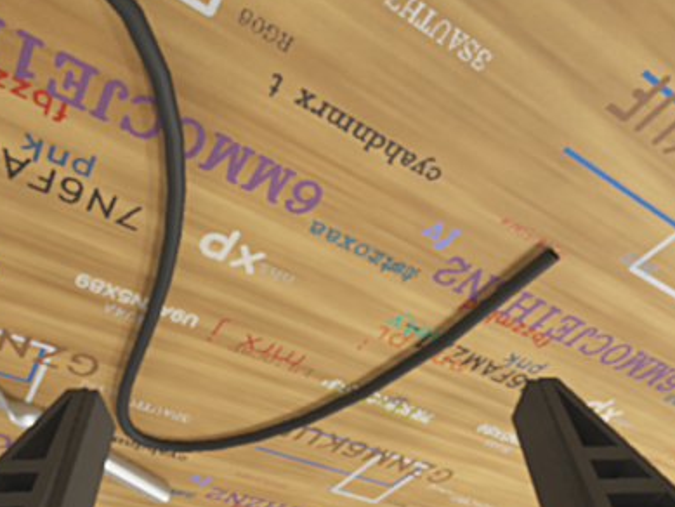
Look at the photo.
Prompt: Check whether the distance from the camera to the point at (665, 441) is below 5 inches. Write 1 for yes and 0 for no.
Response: 0

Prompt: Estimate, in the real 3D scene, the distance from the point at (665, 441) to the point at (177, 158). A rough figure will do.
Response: ~11 inches

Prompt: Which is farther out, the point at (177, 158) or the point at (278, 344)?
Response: the point at (278, 344)

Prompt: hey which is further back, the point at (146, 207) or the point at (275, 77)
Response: the point at (146, 207)

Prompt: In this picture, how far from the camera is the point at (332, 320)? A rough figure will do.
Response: ~8 inches

